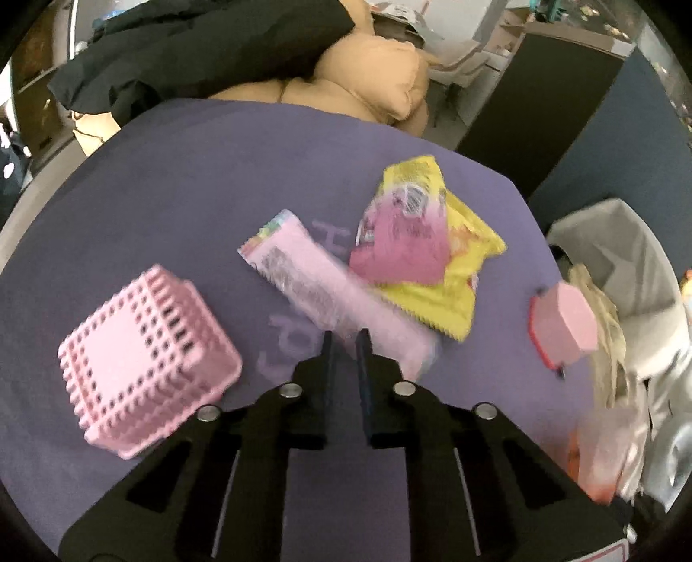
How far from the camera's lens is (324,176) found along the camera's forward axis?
0.205 meters

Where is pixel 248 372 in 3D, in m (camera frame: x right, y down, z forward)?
(-0.043, 0.044, 0.111)

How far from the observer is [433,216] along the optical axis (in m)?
0.162

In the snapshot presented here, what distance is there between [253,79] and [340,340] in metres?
0.474

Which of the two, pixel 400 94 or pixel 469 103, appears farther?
pixel 469 103

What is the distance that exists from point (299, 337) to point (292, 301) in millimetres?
20

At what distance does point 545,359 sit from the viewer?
0.496 ft

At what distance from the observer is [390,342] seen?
0.421 ft

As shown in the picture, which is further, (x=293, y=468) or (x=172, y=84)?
(x=172, y=84)

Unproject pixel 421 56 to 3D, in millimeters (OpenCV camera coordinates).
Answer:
(136, -386, 329)

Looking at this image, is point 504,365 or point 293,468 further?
point 504,365

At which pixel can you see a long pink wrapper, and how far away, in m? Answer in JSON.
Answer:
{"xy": [303, 268], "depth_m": 0.139}

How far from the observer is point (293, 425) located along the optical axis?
0.065 meters

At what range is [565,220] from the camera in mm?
374

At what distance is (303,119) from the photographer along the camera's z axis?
26.0cm

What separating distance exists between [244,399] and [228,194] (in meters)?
0.137

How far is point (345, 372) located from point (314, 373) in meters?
0.036

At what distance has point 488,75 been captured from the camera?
1.730m
